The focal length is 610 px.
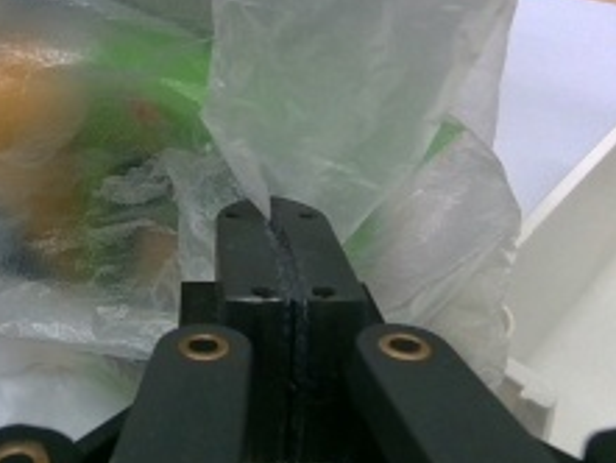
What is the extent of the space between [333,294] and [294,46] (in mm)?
59

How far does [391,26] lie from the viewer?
0.399 feet

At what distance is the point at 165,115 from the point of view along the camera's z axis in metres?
0.14

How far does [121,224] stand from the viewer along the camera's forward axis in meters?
0.15

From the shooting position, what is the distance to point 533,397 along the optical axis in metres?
0.14

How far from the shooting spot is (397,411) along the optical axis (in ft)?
0.21

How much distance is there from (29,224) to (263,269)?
9.2 centimetres

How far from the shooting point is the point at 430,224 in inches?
5.33

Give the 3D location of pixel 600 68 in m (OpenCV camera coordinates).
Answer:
(0.173, -0.099, 0.390)

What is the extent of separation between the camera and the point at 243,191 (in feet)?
0.44

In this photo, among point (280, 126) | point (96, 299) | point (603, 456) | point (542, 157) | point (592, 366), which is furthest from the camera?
point (542, 157)

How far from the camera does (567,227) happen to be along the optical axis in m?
0.21

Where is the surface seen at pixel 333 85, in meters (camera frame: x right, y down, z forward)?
(0.005, -0.030, 0.125)

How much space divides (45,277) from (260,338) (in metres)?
0.10

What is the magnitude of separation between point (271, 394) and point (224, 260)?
21 millimetres

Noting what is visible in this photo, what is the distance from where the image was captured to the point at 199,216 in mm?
143

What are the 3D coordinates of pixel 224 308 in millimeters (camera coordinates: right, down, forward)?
(-11, 10, 81)

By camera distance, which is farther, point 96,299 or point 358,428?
point 96,299

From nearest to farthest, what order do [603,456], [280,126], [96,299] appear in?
1. [603,456]
2. [280,126]
3. [96,299]

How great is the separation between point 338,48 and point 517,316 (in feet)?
0.40

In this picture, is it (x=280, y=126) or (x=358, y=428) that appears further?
(x=280, y=126)

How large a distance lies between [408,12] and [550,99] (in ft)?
0.91
